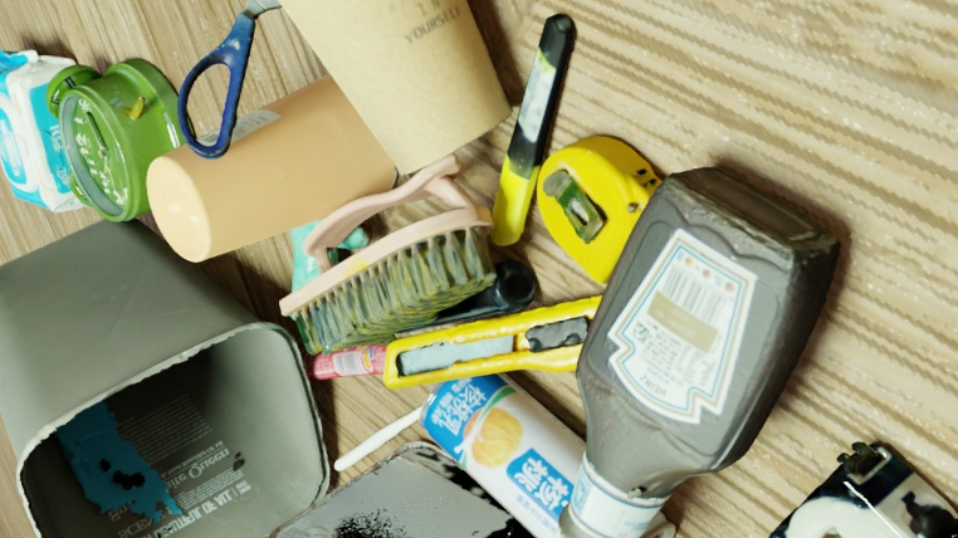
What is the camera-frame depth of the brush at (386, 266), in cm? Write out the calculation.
Edge pixels: (281, 314), (490, 218)
Physical size across the line of sight ≈ 11.9 cm
Apparent size = √((490 − 281)² + (314 − 218)²) = 230 px
Focal length ≈ 1150 px
Distance from the camera = focal length × physical size ÷ apparent size = 1150 × 11.9 ÷ 230 = 59.5 cm
